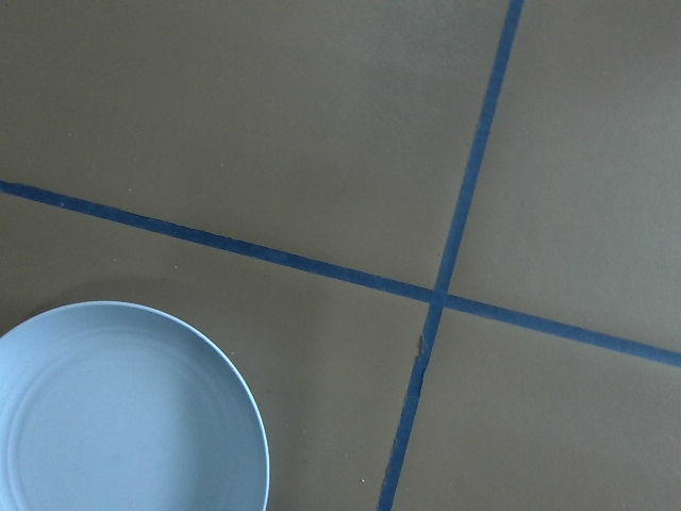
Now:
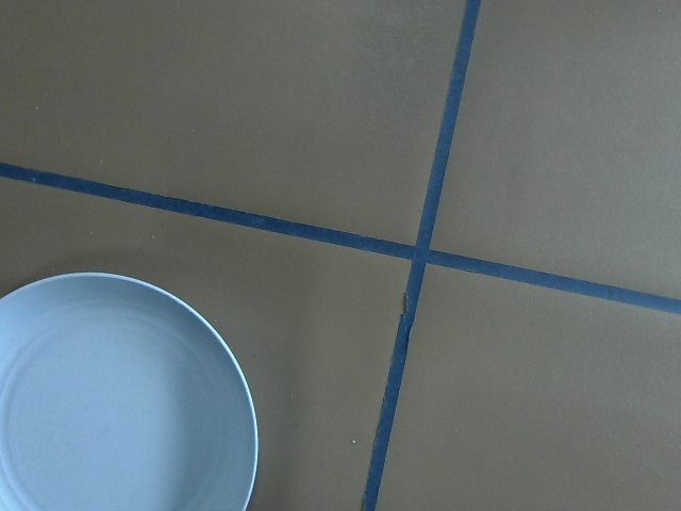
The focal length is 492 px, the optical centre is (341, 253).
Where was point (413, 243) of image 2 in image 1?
[431, 286]
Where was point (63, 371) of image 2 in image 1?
[78, 395]
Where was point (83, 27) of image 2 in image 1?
[120, 58]
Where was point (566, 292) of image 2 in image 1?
[580, 343]
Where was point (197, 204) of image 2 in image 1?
[221, 237]
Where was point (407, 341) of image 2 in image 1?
[421, 383]
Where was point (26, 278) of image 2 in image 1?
[47, 301]
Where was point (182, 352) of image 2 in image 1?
[198, 384]
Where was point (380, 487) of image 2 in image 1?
out of view
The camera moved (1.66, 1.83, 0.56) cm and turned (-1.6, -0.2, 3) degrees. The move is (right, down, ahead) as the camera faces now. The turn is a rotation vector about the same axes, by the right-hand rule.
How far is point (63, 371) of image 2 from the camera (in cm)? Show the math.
Match in image 1: (78, 395)
Lens distortion: small
Without the rotation = (78, 395) rotated by (1.6, 0.2, -3) degrees = (90, 393)
Disparity in x = 90 − 63 = 27 px
Pixels from centre = 90 − 341 = -251 px
Depth = (focal length × move right − pixels from centre × move ahead) / disparity = (492 × 1.66 − (-251) × 0.56) / 27 = (816.72 − (-140.56)) / 27 = 957.28 / 27 = 35.5 cm
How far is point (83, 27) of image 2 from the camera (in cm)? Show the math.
Match in image 1: (120, 58)
Lens distortion: small
Without the rotation = (120, 58) rotated by (1.6, 0.2, -3) degrees = (109, 54)
Disparity in y = 54 − 27 = 27 px
Pixels from centre = 54 − 253 = -199 px
Depth = (focal length × move down − pixels from centre × move ahead) / disparity = (492 × 1.83 − (-199) × 0.56) / 27 = (900.36 − (-111.44)) / 27 = 1011.8 / 27 = 37.5 cm
